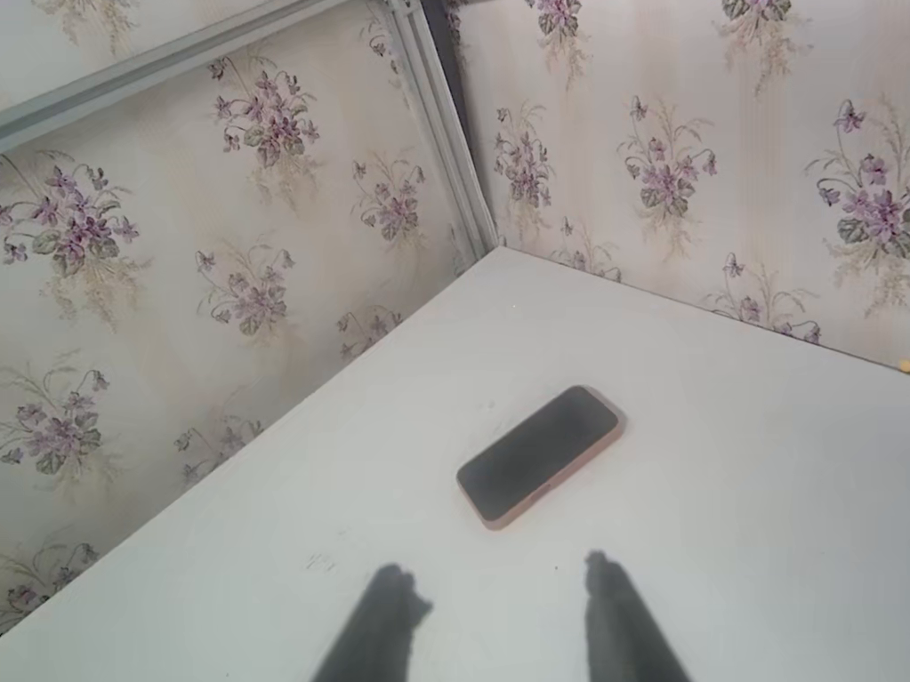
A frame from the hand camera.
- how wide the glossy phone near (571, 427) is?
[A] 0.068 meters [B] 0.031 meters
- A
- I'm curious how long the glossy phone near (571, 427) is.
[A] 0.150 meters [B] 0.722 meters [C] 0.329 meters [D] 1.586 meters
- A
